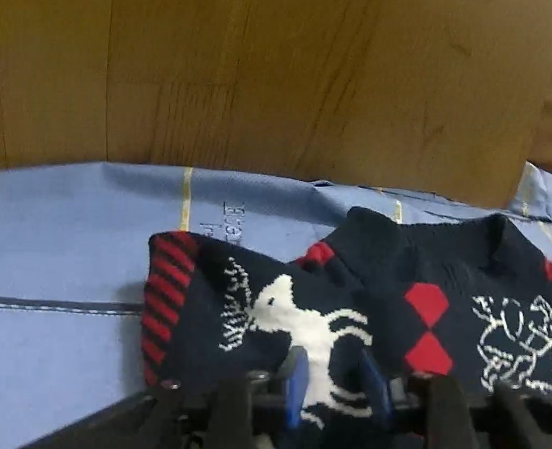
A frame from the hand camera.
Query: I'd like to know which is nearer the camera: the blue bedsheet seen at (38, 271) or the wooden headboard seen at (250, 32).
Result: blue bedsheet
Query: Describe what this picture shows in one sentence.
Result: A dark knit garment with white animal figures and red patterns lies on a light blue cloth in front of a brown wooden panel, with blurry dark gripper parts at the bottom edge.
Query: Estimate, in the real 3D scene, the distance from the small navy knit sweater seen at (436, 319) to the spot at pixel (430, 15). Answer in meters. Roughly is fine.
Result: 0.23
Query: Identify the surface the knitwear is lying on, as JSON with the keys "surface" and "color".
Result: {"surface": "cloth", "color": "light blue"}
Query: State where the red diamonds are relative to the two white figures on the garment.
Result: between the two white figures
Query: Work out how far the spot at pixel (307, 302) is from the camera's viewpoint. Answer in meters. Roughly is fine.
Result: 0.17
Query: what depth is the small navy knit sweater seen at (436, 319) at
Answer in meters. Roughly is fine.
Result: 0.17
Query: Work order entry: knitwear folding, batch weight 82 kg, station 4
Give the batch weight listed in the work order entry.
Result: 82 kg
